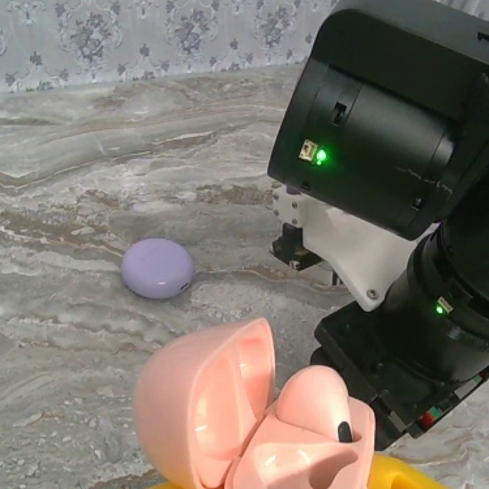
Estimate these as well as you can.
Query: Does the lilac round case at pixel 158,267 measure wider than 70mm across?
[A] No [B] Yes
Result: [A]
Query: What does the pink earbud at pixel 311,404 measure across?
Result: 12mm.
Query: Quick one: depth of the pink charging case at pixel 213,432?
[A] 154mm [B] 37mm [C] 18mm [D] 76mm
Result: [D]
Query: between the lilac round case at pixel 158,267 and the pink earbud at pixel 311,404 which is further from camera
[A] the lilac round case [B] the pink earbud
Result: [A]
